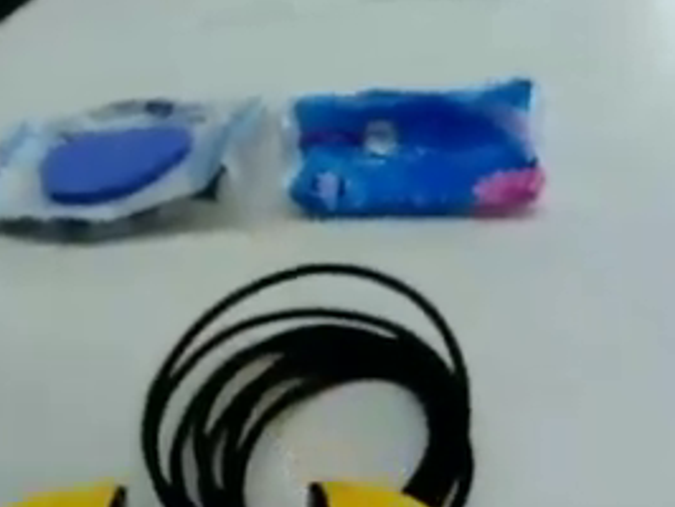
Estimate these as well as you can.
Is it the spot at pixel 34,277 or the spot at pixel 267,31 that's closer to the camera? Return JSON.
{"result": "spot at pixel 34,277"}
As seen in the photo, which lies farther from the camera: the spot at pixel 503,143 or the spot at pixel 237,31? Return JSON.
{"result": "spot at pixel 237,31"}
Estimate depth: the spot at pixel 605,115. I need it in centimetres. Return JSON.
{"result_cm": 29.5}
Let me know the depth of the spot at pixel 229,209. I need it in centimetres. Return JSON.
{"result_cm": 27.6}
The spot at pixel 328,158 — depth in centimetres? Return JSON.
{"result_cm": 27.1}
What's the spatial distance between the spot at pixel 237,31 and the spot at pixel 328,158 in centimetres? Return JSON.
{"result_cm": 24.8}
